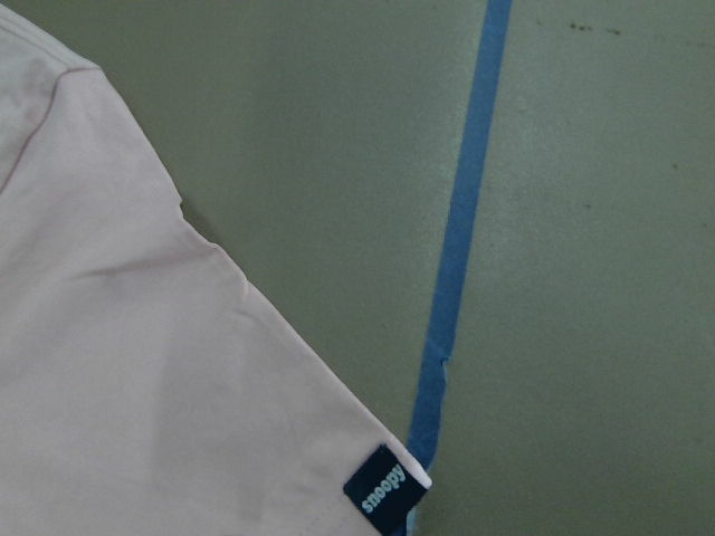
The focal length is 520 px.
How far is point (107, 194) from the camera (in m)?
0.203
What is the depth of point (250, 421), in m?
0.179
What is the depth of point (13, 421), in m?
0.182
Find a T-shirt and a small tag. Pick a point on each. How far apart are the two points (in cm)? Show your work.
T-shirt: at (168, 408), depth: about 18.1 cm
Small tag: at (383, 490), depth: about 16.9 cm
Gap across the image: about 7.9 cm
Depth gap = 18.1 - 16.9 = 1.2 cm
Distance = sqrt(gap across the image^2 + depth gap^2) = sqrt(7.9^2 + 1.2^2) = 8.0 cm
